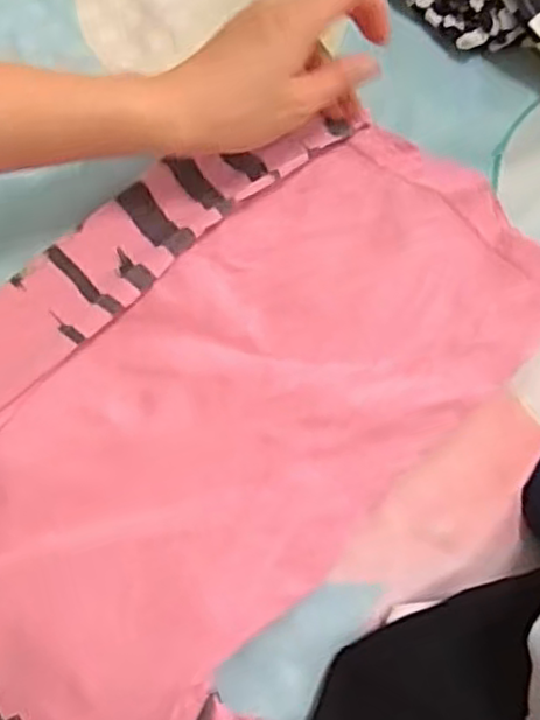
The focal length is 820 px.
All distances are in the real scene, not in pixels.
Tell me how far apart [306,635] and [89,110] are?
9.83 inches

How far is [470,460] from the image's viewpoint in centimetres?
41.0

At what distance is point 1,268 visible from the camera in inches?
16.34

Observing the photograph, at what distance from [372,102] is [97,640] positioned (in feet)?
1.053

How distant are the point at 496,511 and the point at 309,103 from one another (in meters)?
0.215

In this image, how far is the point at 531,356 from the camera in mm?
417

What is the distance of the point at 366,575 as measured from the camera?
0.396m

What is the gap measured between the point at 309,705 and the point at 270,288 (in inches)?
7.71

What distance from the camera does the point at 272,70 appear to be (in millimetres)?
368

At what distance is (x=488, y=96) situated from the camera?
0.473 meters

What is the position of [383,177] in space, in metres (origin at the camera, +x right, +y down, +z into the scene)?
(0.062, -0.102, 0.444)

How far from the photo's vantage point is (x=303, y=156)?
1.421ft

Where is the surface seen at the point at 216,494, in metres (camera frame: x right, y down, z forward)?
(-0.026, 0.061, 0.393)

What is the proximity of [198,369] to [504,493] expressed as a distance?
0.160m

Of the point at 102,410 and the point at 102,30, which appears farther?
the point at 102,30

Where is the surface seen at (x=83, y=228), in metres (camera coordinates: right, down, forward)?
(-0.095, -0.069, 0.411)

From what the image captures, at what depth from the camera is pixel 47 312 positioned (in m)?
0.403

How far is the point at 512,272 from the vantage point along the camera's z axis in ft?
1.400

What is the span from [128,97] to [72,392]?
0.147 m
